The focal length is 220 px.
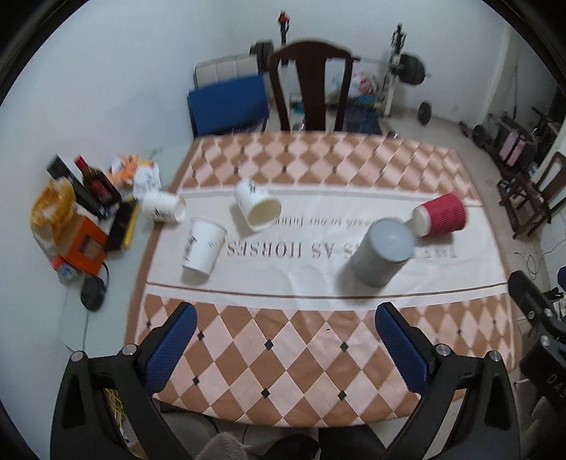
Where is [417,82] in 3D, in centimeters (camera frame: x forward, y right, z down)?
(125.1, 116.6, -138.3)

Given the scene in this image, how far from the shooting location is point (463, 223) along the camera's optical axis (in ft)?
1.11

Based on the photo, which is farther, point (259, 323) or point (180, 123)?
point (180, 123)

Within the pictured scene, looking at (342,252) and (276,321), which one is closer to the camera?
(276,321)

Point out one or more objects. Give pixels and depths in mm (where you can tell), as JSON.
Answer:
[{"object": "dark bottle", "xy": [95, 180]}, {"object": "red ribbed paper cup", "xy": [440, 218], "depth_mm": 341}, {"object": "dark wooden chair", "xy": [311, 85], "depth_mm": 853}, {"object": "grey mug", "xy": [383, 253], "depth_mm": 279}]

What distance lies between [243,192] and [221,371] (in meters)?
0.32

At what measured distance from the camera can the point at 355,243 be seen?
15.63 inches

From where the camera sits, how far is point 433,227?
34.8 cm

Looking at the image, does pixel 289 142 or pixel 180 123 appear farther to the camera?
pixel 180 123

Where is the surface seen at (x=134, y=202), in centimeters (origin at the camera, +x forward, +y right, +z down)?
(47.6, -40.6, -10.0)

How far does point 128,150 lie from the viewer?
0.62 m

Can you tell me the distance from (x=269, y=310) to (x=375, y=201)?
0.32 m

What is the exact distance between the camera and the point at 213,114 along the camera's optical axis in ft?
3.45

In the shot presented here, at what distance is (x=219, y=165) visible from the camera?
1.750 feet

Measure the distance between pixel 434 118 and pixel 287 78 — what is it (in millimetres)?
1836

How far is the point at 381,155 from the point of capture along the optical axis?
0.52 metres

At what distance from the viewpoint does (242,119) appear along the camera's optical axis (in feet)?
3.60

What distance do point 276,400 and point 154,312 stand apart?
0.909 feet
